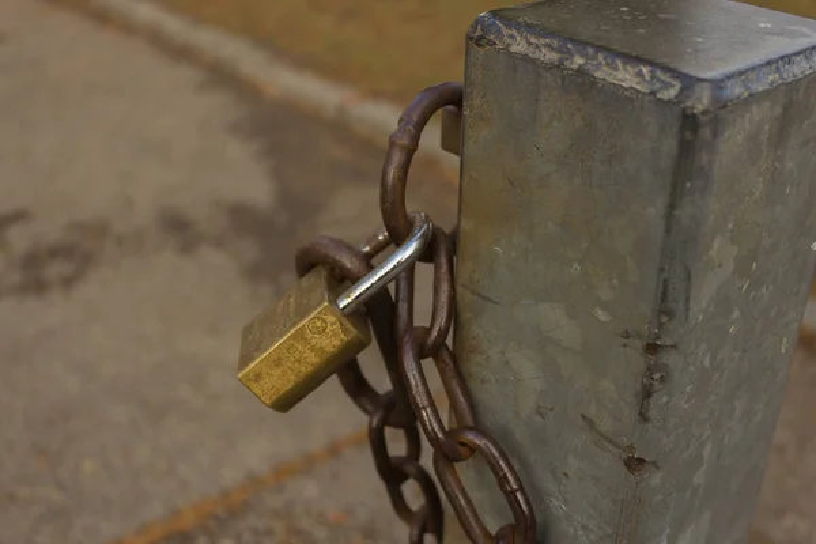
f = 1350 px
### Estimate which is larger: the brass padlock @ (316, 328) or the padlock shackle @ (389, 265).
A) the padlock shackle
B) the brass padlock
B) the brass padlock

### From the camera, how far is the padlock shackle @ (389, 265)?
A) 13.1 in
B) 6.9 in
A) 13.1 in

